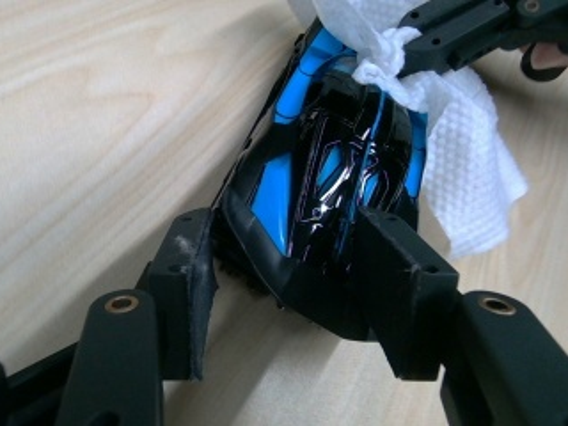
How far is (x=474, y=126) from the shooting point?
14.9 cm

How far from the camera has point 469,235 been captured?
0.503 feet

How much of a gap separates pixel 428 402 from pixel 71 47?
0.177 metres

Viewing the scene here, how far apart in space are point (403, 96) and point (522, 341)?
9.6 centimetres

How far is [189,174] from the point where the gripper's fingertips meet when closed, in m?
0.043

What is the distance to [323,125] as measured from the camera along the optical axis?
4.31 inches

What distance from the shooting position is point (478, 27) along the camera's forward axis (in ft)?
0.509

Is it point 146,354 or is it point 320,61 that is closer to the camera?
point 146,354

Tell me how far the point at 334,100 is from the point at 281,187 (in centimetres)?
3.6

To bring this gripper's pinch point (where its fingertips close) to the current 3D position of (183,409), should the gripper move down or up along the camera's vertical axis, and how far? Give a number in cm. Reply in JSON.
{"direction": "down", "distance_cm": 4.5}

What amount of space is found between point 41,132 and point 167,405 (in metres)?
0.090

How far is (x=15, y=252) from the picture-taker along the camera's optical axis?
9.7cm

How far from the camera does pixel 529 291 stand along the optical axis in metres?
0.188

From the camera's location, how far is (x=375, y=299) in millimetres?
86

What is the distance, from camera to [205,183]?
0.133 meters

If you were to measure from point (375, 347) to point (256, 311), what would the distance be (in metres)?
0.045

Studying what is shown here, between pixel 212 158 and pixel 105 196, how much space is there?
4.0cm

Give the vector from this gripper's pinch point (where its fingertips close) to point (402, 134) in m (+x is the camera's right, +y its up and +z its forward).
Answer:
(0.036, 0.031, 0.006)

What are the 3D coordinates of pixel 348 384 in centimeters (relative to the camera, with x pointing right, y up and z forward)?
(2.1, -5.5, 12.6)

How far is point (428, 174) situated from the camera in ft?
0.504

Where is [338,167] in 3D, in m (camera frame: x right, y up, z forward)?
(0.014, 0.012, 0.104)

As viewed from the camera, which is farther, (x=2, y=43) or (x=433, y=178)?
(x=433, y=178)

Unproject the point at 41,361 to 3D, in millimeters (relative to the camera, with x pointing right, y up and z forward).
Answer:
(-39, -24, 58)

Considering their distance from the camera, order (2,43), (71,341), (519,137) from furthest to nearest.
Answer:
(519,137), (2,43), (71,341)

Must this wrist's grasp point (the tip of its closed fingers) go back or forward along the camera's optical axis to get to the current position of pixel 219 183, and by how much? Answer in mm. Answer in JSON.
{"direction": "forward", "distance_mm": 22}

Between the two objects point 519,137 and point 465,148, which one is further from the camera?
point 519,137

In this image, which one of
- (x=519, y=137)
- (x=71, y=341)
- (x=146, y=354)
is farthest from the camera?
(x=519, y=137)
